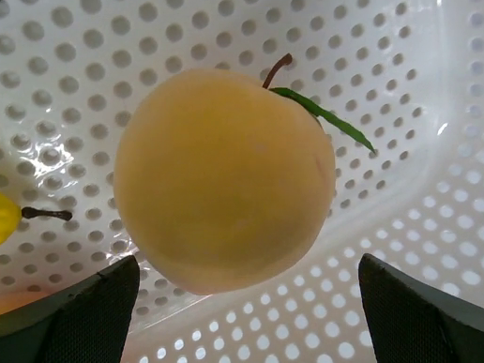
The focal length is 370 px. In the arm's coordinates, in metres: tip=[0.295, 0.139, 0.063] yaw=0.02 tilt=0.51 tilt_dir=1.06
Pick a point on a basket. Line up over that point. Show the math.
Basket: pixel (439, 73)
Where the gripper would land: (222, 214)
Gap right in the image: about 0.117 m
Gap up in the image: about 0.068 m
Image right, in the arm's axes = (cos(yaw), sin(yaw)) = (cos(0.02), sin(0.02)) = (1.000, 0.020)
Image up, in the arm's axes = (-sin(yaw), cos(yaw)) = (-0.020, 1.000)
Move = gap right * image right + gap up * image up = 0.117 * (1.000, 0.020) + 0.068 * (-0.020, 1.000) = (0.116, 0.070) m
Goal = tip + move = (0.295, 0.139) + (0.116, 0.070) = (0.411, 0.209) m
Distance to move = sqrt(0.116^2 + 0.070^2) = 0.135 m
Lined up before moving (within 0.02 m)? 0.135 >= 0.02, so no
